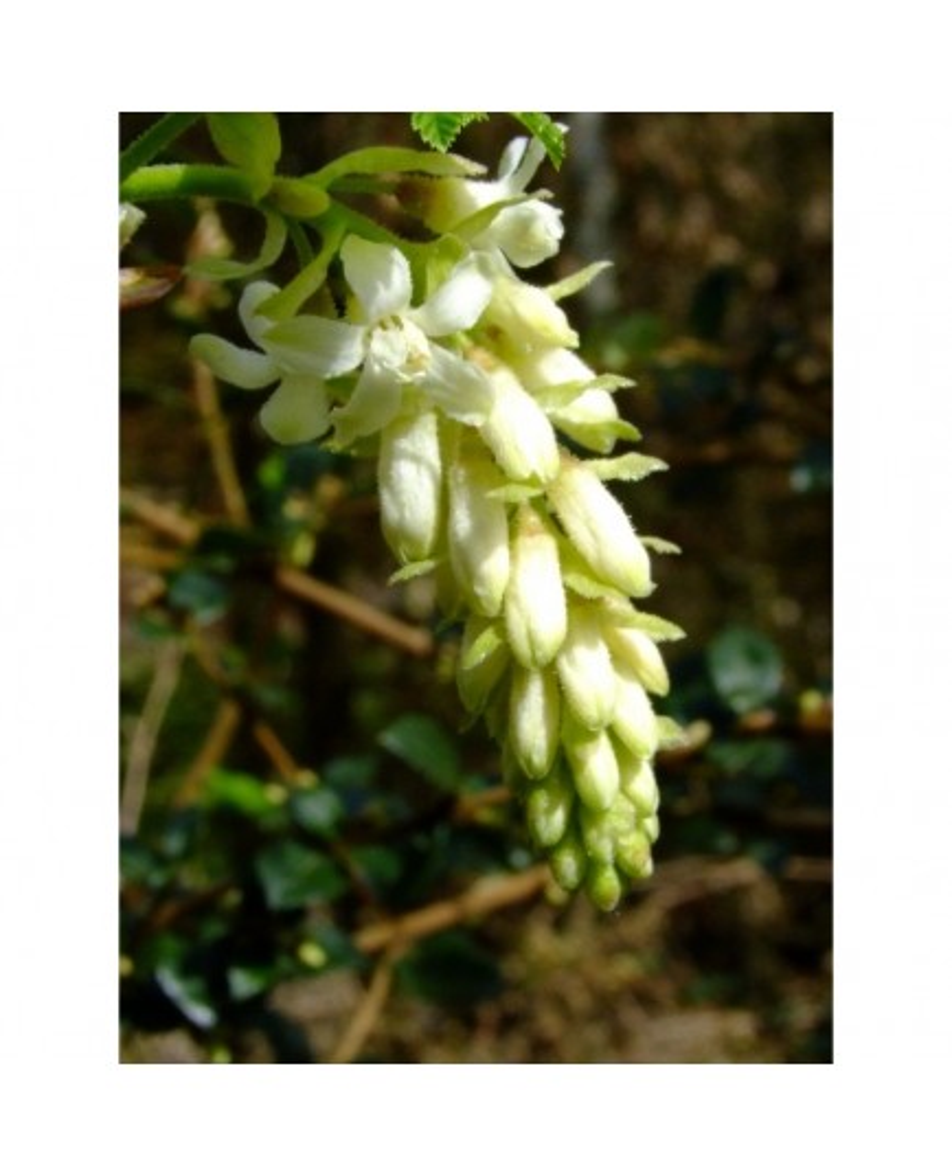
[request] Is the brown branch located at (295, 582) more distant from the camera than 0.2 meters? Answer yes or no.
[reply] Yes
